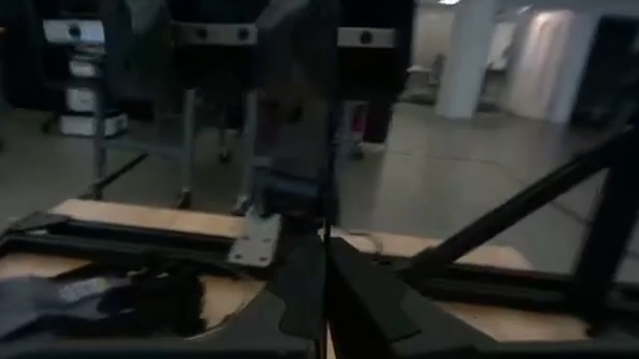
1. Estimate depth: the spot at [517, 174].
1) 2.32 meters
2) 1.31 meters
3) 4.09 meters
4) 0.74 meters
3)
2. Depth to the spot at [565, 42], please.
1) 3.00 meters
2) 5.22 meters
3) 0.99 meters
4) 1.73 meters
2)
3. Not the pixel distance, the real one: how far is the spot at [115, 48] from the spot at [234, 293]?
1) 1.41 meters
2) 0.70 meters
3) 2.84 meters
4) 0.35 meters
4)
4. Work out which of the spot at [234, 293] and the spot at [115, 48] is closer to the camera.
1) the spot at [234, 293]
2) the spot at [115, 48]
2)
